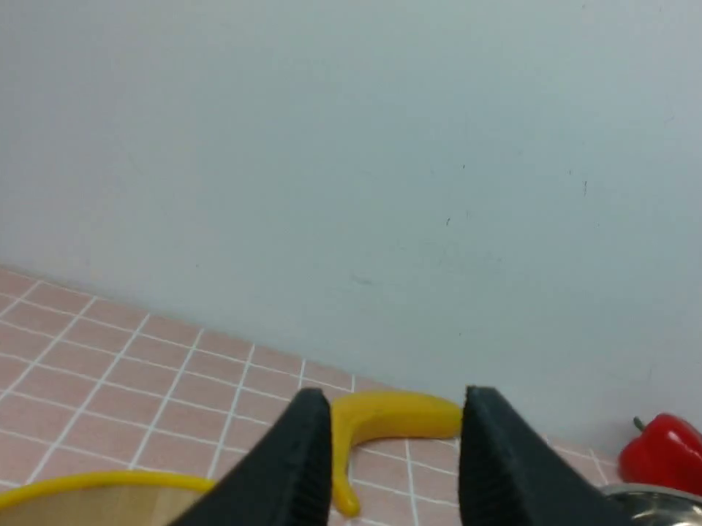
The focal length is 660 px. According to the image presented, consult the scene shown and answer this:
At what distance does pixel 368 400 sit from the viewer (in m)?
0.517

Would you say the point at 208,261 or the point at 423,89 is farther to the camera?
the point at 208,261

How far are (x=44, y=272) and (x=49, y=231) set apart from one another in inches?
1.59

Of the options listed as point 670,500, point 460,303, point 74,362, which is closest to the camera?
point 670,500

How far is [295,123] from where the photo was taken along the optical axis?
52.8cm

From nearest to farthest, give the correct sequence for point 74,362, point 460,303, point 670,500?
point 670,500 < point 74,362 < point 460,303

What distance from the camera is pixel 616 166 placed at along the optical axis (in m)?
0.517

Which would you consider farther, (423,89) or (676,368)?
(676,368)

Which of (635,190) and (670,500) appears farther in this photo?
(635,190)

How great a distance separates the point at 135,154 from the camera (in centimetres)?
55.4

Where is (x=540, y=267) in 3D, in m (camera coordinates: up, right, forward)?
(-0.003, 0.162, 0.557)

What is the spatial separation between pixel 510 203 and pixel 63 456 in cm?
37.0

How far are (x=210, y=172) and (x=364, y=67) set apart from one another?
15.3 centimetres

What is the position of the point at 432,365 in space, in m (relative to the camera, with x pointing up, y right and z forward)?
(-0.095, 0.075, 0.606)

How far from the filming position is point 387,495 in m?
0.468

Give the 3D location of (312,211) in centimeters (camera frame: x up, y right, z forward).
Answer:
(4.3, -3.2, 55.3)

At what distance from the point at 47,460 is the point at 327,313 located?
264 millimetres

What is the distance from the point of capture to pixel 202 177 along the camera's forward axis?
555mm

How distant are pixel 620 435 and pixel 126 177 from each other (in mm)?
504

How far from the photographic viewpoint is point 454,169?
529 mm

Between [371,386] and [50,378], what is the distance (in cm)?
26.4

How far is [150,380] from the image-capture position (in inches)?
19.84

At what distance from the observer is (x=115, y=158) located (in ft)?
1.831
